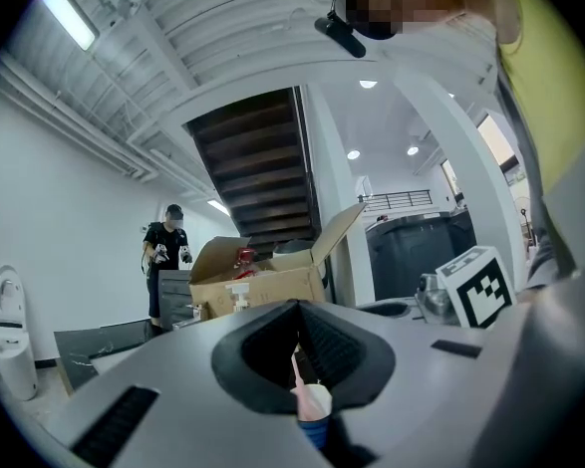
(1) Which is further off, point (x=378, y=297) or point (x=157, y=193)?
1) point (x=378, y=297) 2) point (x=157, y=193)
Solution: 2
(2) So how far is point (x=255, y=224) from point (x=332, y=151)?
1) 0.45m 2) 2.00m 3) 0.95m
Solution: 2
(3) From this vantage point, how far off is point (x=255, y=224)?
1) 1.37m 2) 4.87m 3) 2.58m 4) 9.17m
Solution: 3
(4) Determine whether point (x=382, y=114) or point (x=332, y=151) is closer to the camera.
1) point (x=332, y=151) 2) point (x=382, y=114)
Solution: 1
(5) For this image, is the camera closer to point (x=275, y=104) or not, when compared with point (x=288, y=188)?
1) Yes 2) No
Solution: 1
